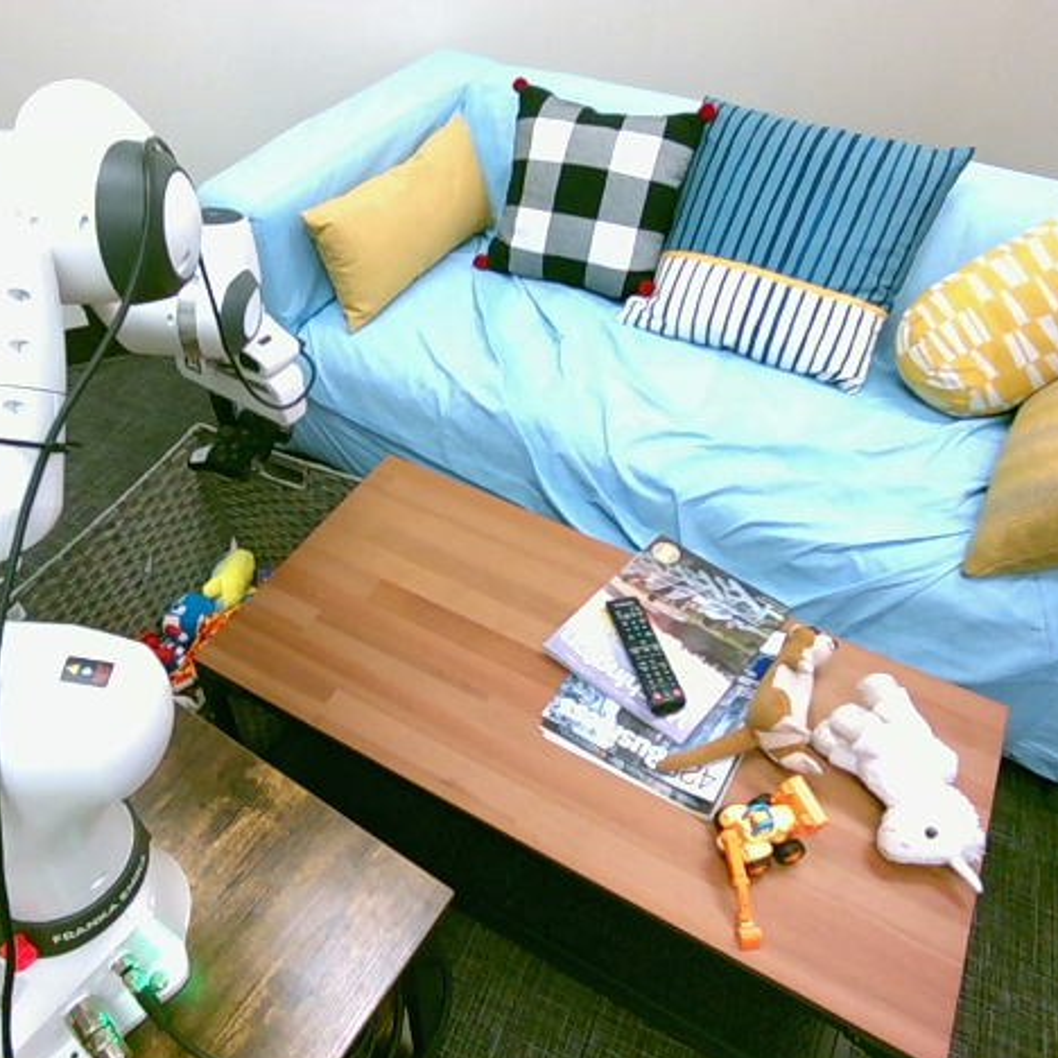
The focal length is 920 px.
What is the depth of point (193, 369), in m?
1.225
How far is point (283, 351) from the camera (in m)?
1.131
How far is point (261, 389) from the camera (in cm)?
116.7
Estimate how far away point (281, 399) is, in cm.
114.8
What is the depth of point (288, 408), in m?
1.163
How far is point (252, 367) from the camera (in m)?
1.124
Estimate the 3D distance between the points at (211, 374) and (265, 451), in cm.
13.0
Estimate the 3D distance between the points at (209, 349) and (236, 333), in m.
0.038
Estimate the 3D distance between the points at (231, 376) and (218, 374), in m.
0.025
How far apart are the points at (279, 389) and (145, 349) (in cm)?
17.7
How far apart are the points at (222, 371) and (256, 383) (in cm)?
5.7
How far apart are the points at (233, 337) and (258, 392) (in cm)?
16.7
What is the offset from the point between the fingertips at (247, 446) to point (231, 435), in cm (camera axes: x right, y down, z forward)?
-2.2, -1.6, -0.1
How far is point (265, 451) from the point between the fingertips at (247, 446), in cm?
3.7
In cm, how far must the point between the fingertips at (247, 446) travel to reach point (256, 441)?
4.6
